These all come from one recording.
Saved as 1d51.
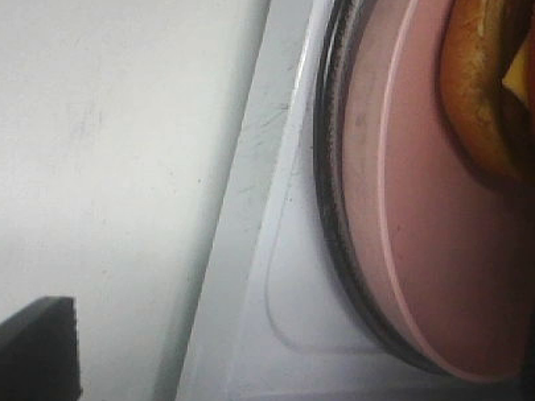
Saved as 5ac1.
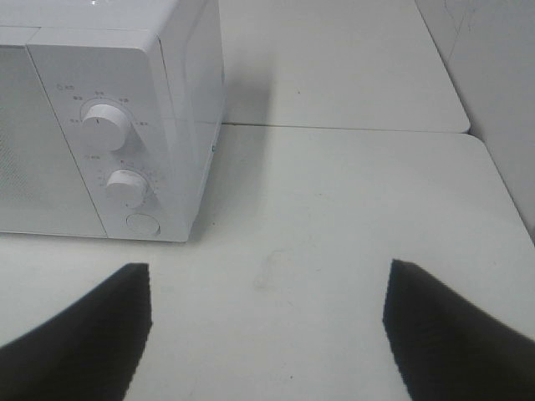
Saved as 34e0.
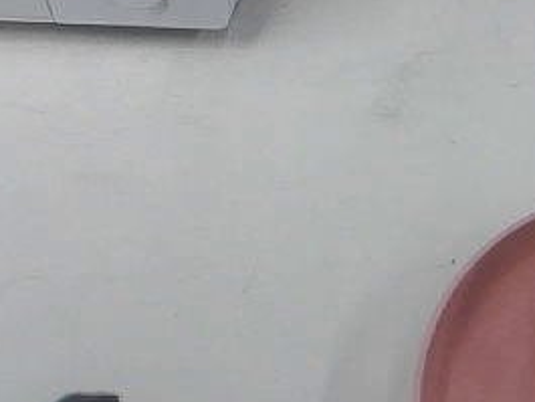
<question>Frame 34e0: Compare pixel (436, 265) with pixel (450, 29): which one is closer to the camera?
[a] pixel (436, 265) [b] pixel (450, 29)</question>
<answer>a</answer>
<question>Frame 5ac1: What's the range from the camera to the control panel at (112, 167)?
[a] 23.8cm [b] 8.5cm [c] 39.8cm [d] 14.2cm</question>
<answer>c</answer>
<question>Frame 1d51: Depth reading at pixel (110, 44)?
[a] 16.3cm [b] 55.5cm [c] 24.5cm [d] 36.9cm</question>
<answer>c</answer>
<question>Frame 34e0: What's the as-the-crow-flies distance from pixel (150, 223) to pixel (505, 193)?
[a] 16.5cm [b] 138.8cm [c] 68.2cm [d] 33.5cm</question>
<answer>a</answer>
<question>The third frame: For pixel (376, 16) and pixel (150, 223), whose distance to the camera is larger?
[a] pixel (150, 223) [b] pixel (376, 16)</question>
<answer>b</answer>
